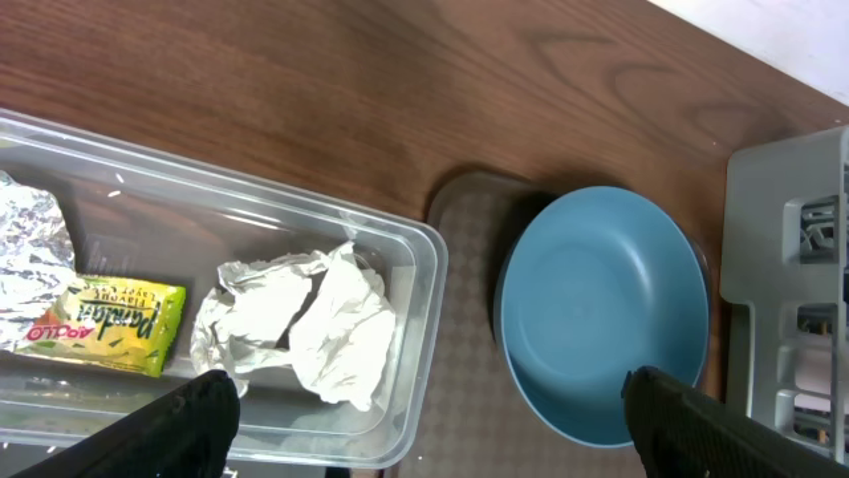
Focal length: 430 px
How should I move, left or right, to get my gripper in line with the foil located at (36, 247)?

left

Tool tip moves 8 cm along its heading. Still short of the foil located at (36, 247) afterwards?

yes

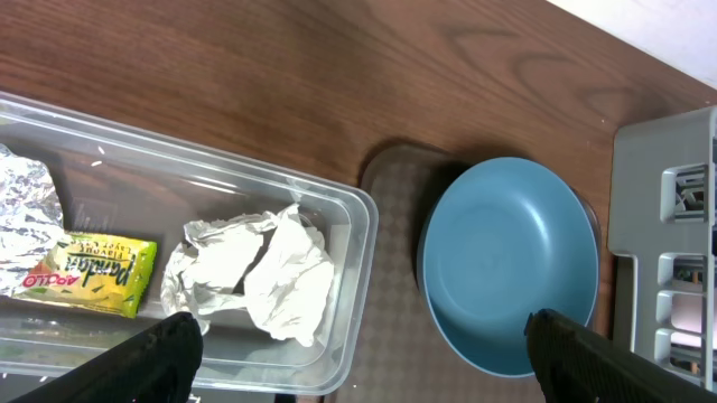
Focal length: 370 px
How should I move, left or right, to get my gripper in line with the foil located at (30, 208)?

left

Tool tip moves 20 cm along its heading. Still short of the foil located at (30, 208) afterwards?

no

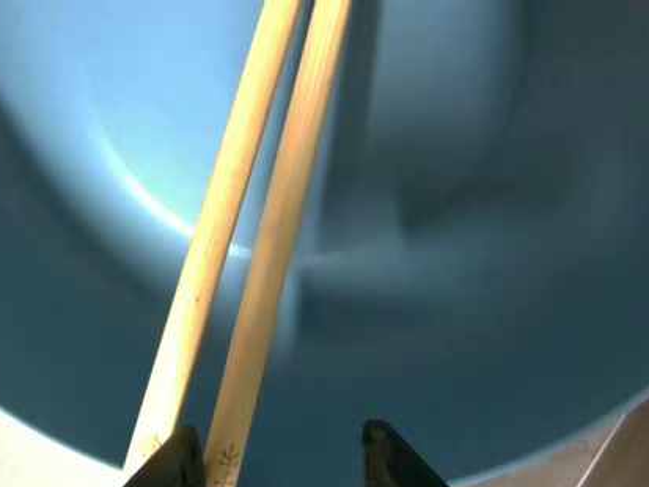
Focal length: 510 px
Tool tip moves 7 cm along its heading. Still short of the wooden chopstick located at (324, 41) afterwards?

no

